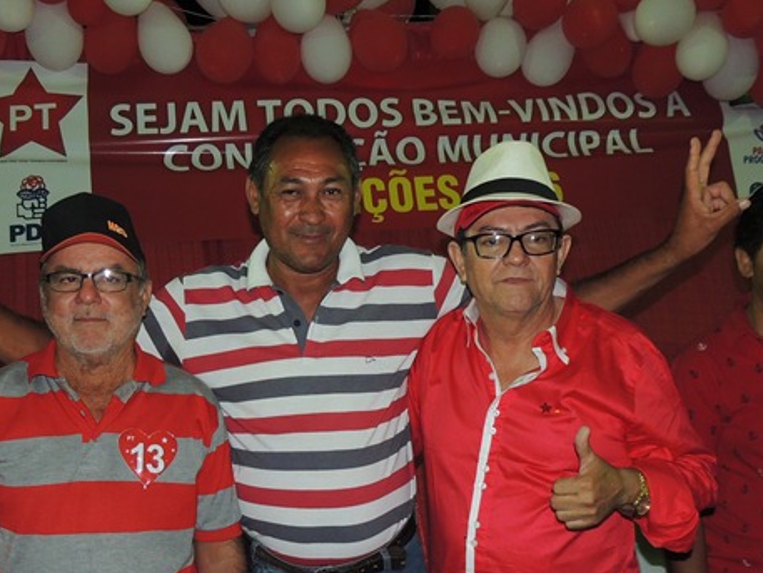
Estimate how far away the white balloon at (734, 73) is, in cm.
264.0
